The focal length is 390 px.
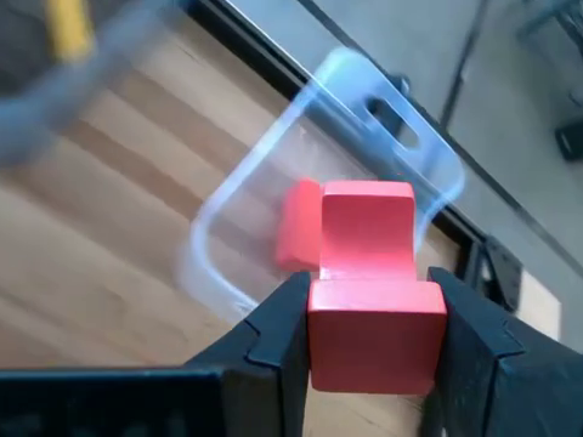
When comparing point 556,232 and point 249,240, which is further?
point 556,232

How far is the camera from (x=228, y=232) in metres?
0.284

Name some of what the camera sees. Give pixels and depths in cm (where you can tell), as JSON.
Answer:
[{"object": "clear bin", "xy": [332, 145]}, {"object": "red block", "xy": [371, 298], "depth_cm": 8.5}]

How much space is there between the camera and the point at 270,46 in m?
0.330

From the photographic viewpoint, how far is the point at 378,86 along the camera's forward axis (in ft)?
1.005

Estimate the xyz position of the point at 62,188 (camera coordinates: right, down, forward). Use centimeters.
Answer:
(-13.4, -1.7, 24.3)

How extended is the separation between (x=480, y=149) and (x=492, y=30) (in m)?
1.257

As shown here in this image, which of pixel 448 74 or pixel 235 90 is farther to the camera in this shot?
pixel 448 74

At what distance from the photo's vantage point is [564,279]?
2405 mm

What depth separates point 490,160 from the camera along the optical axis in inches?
93.45

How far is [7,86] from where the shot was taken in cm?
24.4

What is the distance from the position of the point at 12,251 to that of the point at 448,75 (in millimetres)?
2646

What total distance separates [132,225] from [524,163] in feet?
9.591

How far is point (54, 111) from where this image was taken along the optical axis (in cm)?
25.2

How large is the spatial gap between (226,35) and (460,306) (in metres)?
0.309

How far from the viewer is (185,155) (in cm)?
28.6

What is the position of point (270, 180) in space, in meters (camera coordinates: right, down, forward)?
(-0.016, -0.030, 0.313)

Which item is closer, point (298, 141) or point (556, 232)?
point (298, 141)
